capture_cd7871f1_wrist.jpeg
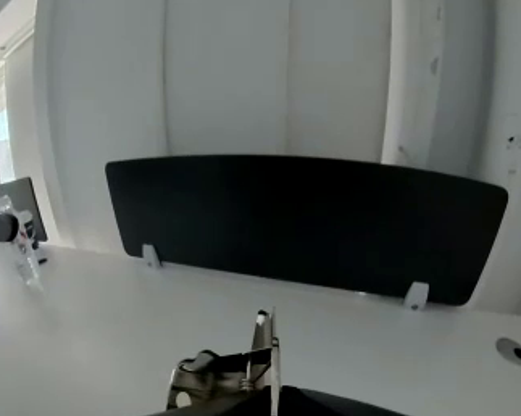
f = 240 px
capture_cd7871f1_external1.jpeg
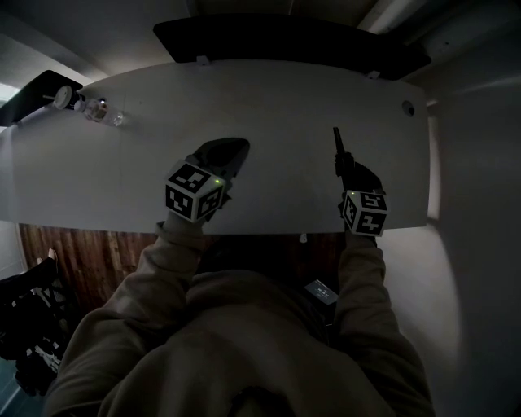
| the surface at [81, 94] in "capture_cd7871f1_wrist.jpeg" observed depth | 25.6 inches |
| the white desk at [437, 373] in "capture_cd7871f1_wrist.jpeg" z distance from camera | 9.8 inches |
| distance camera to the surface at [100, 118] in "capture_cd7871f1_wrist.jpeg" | 25.6 inches |
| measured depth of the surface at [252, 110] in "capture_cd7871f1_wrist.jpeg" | 21.2 inches |
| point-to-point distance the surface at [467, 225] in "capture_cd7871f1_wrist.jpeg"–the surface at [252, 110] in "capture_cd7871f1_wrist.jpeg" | 18.6 inches |
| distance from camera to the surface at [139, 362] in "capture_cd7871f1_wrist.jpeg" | 11.9 inches |
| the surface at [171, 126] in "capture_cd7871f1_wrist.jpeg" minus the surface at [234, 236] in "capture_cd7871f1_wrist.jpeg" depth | 4.6 inches |
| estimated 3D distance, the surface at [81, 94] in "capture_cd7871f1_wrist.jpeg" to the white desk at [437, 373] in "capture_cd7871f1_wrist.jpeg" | 42.1 inches |
